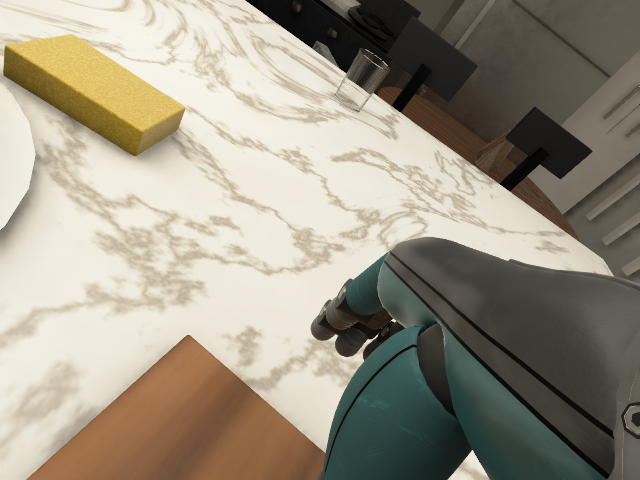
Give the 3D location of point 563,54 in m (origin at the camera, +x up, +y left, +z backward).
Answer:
(0.969, -1.272, -2.042)

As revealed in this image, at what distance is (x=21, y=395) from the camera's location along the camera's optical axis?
201 millimetres

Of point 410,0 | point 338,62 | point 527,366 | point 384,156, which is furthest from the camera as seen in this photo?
point 410,0

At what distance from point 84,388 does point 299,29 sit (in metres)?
2.068

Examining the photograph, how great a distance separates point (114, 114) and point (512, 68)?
91.27 inches

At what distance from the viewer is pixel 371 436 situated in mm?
85

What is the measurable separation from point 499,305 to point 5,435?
23.2cm

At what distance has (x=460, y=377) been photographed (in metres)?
0.071

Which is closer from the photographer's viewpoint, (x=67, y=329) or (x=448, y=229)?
(x=67, y=329)

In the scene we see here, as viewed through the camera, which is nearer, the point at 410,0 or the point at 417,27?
the point at 417,27

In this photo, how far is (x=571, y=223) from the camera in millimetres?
2597

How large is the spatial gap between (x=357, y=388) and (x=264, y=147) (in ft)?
1.462

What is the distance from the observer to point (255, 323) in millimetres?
309

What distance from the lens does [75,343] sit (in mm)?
231

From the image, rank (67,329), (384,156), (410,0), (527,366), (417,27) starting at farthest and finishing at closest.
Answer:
(410,0)
(417,27)
(384,156)
(67,329)
(527,366)

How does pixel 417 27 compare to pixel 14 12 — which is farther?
pixel 417 27

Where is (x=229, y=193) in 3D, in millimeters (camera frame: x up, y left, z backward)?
(48, 93, -401)

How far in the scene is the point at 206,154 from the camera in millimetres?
426

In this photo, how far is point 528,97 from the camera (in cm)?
218.5

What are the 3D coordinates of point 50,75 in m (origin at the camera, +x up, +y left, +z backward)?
(0.141, 0.231, -0.335)

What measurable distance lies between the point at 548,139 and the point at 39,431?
165.3 centimetres

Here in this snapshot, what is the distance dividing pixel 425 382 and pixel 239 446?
0.587 ft

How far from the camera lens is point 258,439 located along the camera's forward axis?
231 mm
